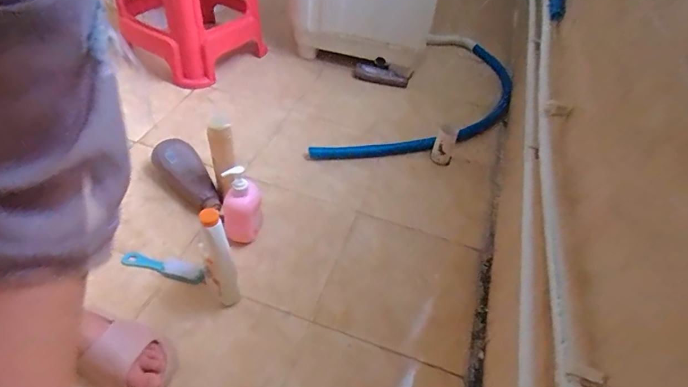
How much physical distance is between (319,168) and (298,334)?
456 millimetres

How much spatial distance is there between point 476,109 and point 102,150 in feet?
4.189

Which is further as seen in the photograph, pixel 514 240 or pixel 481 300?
pixel 514 240

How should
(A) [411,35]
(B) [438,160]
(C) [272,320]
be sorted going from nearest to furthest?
(C) [272,320] → (B) [438,160] → (A) [411,35]

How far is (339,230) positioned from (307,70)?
72.8cm

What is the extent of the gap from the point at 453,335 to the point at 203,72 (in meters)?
1.062

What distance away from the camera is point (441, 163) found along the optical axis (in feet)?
3.714

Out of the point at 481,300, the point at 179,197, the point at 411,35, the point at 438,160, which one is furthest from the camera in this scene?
the point at 411,35

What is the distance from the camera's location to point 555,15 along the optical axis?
937 millimetres

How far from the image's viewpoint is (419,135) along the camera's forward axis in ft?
3.993

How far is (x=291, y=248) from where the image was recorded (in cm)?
90.9

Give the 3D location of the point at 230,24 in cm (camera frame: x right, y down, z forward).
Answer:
(-37.9, -56.5, 143.0)

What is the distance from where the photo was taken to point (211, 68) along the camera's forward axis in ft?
4.405

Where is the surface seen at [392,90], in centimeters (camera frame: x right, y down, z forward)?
(15.8, -33.5, 139.0)

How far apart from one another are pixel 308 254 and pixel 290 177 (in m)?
0.238

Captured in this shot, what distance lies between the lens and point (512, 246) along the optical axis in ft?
3.456

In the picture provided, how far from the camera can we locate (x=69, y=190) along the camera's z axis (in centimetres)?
22.8

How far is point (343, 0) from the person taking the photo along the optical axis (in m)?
1.234

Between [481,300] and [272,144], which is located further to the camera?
[272,144]

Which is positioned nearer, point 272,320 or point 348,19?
point 272,320

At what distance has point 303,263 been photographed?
885 mm

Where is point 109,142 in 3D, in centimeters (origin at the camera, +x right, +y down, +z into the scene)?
(-12.9, -2.8, 23.6)

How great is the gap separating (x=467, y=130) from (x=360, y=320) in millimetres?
764
